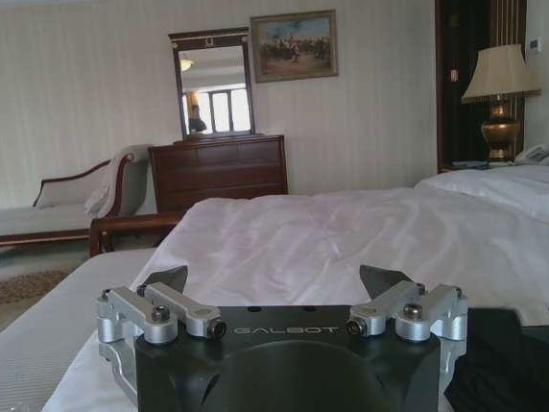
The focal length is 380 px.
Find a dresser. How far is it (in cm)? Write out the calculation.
Pixel: (193, 171)
Edge pixels: (154, 179), (284, 161)
Apparent size = sqrt((284 - 154)**2 + (179 - 161)**2) = 131 px
Real size ~ 113.7 cm
Depth = focal length * real size / apparent size = 380 * 113.7 / 131 = 329.8 cm
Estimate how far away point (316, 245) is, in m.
0.994
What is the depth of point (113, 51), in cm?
355.9
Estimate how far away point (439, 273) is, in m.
0.763
